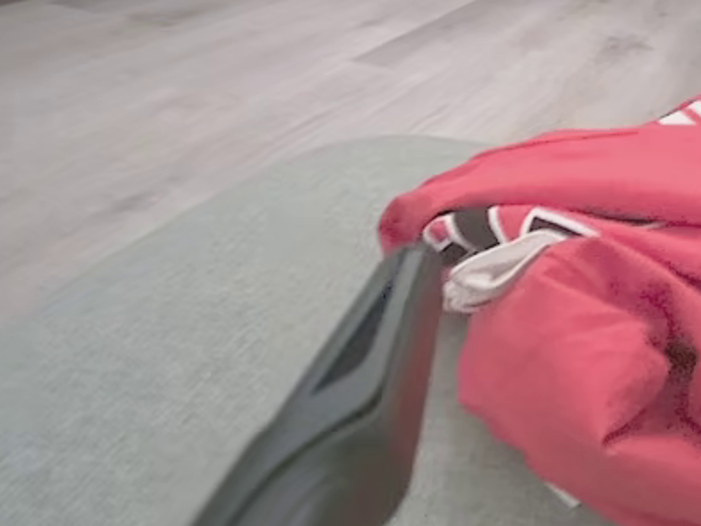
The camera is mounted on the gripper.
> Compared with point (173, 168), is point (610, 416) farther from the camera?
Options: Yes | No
No
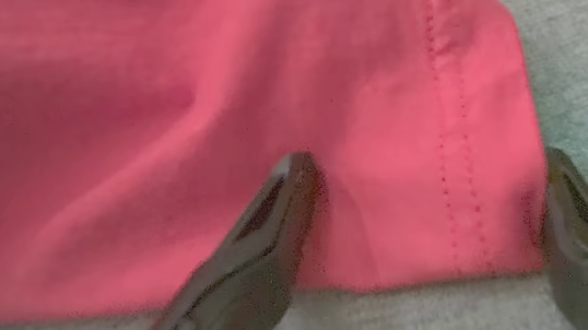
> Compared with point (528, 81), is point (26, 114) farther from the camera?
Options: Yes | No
Yes
